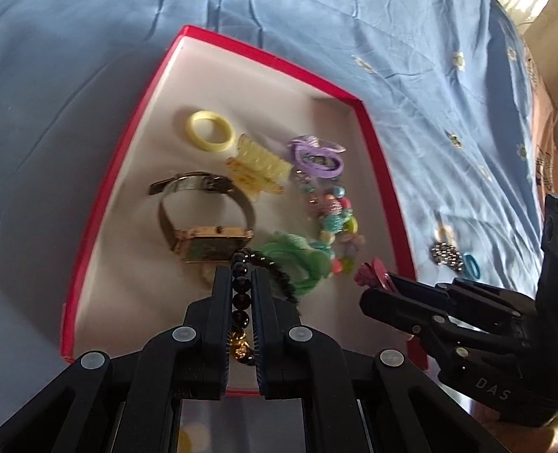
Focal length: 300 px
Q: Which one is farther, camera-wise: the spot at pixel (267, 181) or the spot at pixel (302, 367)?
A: the spot at pixel (267, 181)
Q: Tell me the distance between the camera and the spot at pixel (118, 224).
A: 14.5 cm
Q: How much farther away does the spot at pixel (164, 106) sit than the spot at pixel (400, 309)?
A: 4.4 cm
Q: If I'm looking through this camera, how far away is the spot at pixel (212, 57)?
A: 25.3 cm
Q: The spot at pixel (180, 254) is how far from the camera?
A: 14.5 cm
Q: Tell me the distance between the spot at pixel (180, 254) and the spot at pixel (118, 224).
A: 4.0 cm
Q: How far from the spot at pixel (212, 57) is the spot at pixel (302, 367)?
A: 27.9 cm
